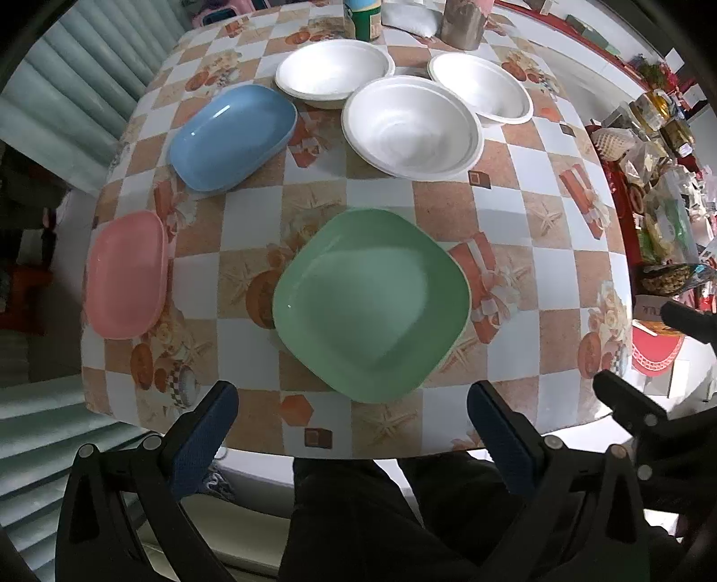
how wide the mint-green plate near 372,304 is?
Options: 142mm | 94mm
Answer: 142mm
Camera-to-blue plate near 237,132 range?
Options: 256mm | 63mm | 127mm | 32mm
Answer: 256mm
